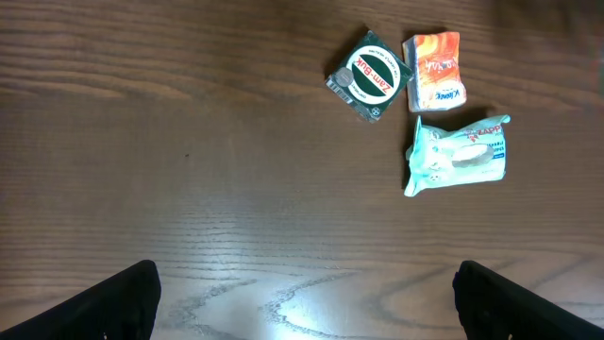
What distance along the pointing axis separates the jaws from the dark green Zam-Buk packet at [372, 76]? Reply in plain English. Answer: Along the tool axis, the dark green Zam-Buk packet at [372, 76] sits beyond the tool tip by 9.3in.
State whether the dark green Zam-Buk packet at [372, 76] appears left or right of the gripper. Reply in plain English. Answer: To reach the dark green Zam-Buk packet at [372, 76], the hand has to go right.
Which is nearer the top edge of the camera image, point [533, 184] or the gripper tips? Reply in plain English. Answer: Point [533, 184] is nearer the top of the camera image than the gripper tips.
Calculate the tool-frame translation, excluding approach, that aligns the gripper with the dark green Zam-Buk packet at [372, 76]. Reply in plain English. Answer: The sideways and vertical offset from the gripper's axis to the dark green Zam-Buk packet at [372, 76] is 2.6in right and 0.9in up.
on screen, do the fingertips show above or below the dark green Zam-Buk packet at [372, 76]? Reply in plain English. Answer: The fingertips appear below the dark green Zam-Buk packet at [372, 76] in the camera image.
